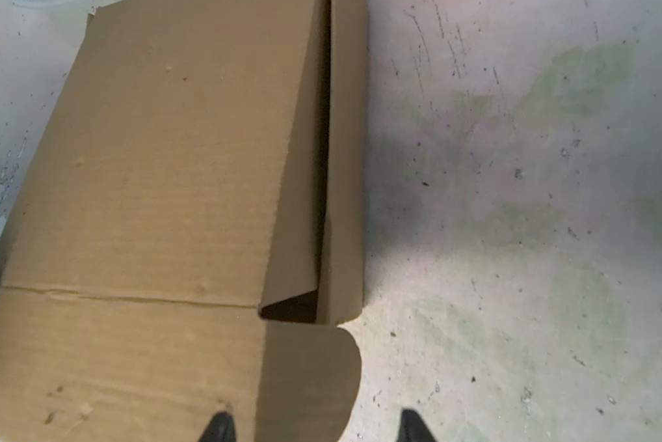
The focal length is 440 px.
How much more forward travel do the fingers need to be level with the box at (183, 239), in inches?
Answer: Approx. 2.9 in
